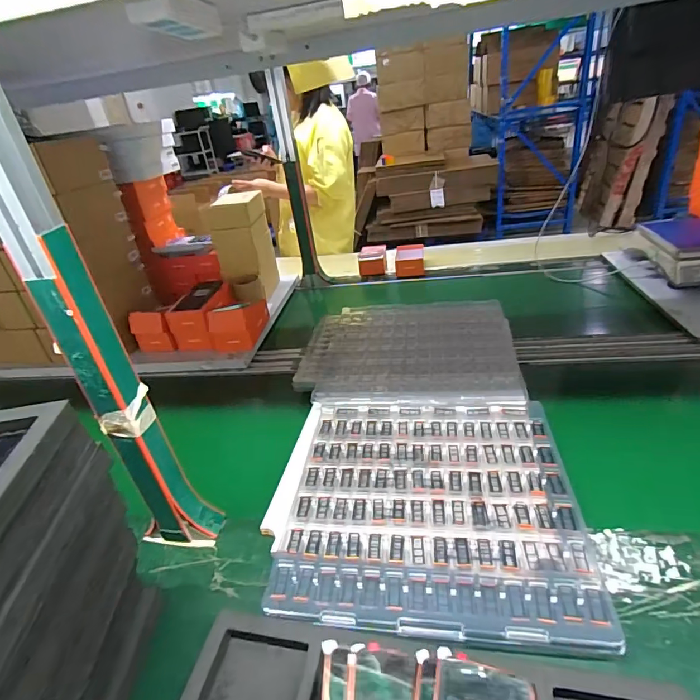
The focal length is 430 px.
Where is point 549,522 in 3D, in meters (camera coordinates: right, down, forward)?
(0.263, 0.228, 0.570)

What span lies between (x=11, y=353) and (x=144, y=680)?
1112 millimetres

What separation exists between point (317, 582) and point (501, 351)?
0.585m

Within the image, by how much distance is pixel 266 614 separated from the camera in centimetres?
50.7

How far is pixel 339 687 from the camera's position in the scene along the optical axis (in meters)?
0.381

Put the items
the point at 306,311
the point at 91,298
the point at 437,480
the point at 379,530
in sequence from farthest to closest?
the point at 306,311 > the point at 437,480 > the point at 379,530 > the point at 91,298

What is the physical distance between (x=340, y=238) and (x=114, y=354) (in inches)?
57.79

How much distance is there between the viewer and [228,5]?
1036 mm

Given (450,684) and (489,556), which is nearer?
(450,684)

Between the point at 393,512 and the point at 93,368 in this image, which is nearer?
the point at 93,368

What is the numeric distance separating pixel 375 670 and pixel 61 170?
115.8cm

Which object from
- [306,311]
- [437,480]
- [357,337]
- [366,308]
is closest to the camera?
[437,480]

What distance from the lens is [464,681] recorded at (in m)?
0.369

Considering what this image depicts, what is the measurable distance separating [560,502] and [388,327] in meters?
0.556

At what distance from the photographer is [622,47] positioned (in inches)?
45.91

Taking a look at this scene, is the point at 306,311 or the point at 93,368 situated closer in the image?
the point at 93,368

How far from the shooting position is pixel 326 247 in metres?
1.836

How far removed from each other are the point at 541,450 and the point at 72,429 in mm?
629

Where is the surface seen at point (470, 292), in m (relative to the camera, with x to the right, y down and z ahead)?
(0.423, -0.201, 1.518)

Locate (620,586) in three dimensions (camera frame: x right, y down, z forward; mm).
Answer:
(323, 283, 516)

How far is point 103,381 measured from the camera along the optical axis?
0.496 metres

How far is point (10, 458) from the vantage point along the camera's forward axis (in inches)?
14.13

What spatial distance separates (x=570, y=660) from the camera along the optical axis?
44.8 cm
